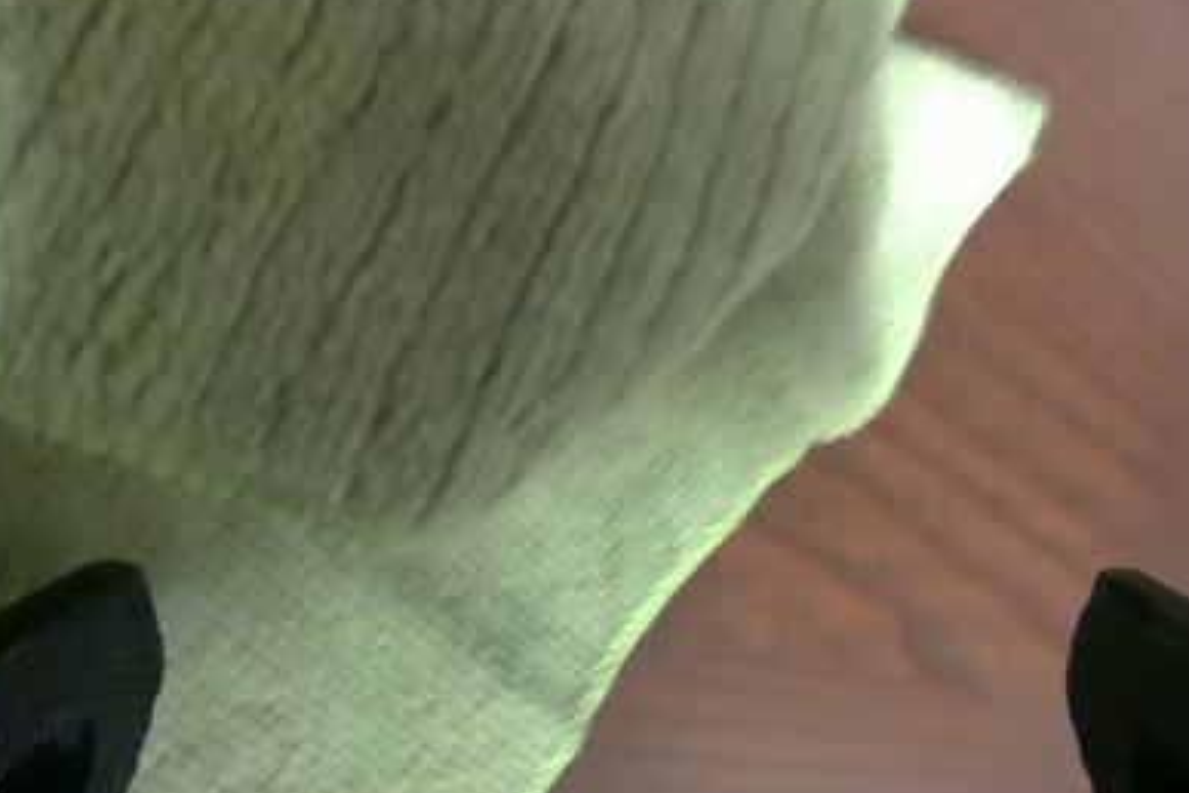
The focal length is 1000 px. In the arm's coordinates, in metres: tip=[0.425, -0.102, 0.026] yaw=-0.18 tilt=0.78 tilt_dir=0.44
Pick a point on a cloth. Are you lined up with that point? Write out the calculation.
Cloth: pixel (308, 182)
Going straight down, the gripper lands at: (418, 528)
Error right in the image ≈ -0.024 m
Error up in the image ≈ 0.041 m
Image right, in the arm's axes = (cos(yaw), sin(yaw)) = (cos(-0.18), sin(-0.18)) = (0.984, -0.179)
Image up, in the arm's axes = (-sin(yaw), cos(yaw)) = (0.179, 0.984)
Move = error right · image right + error up · image up = -0.024 · (0.984, -0.179) + 0.041 · (0.179, 0.984) = (-0.016, 0.045) m
Goal = tip + move = (0.425, -0.102) + (-0.016, 0.045) = (0.409, -0.057) m
Length of the move = √((-0.016)² + 0.045²) = 0.048 m
Lined up (within 0.02 m)? 0.048 ≥ 0.02, so no
